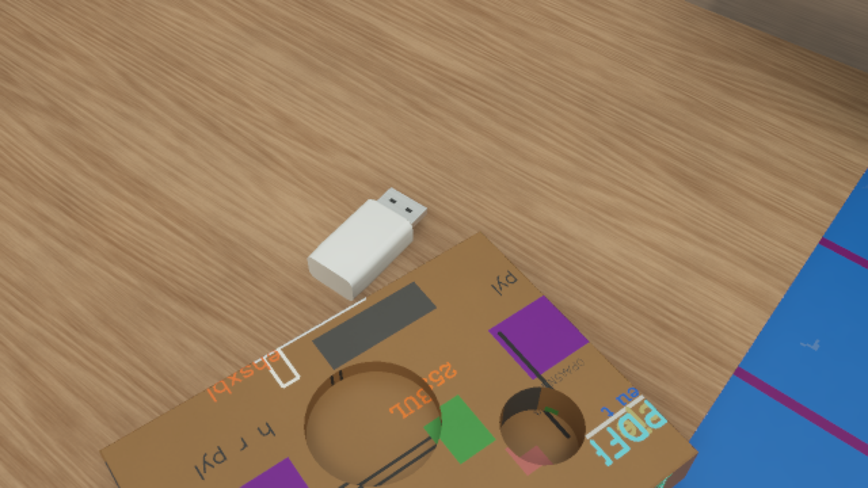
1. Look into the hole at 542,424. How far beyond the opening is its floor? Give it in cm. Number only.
1.2
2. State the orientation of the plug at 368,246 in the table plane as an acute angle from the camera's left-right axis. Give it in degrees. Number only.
53
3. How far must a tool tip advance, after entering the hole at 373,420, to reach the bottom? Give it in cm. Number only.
0.5
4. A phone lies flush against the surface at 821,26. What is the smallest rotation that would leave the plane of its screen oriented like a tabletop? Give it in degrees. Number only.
90
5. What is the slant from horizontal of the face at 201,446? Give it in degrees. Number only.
0
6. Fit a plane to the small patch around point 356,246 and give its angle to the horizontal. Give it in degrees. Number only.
0
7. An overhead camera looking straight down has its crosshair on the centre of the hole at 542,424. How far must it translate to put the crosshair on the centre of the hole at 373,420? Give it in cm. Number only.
4.1
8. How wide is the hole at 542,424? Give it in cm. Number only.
2.1
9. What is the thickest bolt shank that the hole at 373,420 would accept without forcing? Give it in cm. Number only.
3.3
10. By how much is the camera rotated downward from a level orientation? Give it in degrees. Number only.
52
